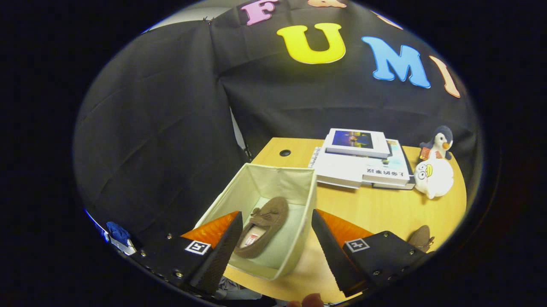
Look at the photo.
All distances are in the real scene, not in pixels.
The Euclidean distance from the point at (186, 107) to the point at (381, 169) measures 36.7 inches.
The depth of the table @ (376, 209) is 12.2 inches.
The point at (186, 107) is at a depth of 23.5 inches.
Looking through the camera, the point at (233, 202) is about 12.4 inches away.
The depth at the point at (381, 169) is 13.7 inches.
The real-world distance between the table @ (376, 209) and the point at (277, 86) is approximately 30.1 inches.
The point at (277, 251) sits 11.1 inches from the camera.
